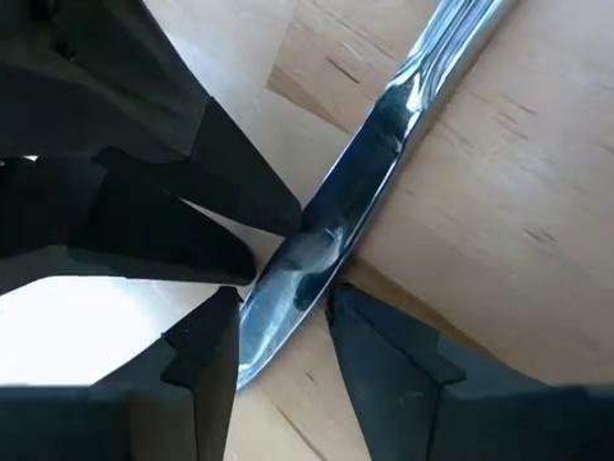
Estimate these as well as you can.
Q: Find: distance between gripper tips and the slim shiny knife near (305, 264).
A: approximately 1.3 cm
